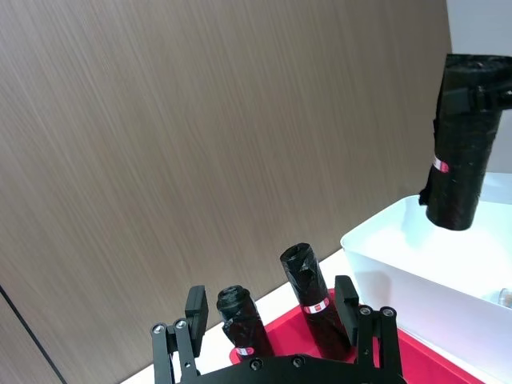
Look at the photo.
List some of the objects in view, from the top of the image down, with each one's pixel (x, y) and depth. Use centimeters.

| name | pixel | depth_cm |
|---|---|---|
| white plastic bin | [443, 286] | 33.5 |
| red tray | [289, 334] | 43.0 |

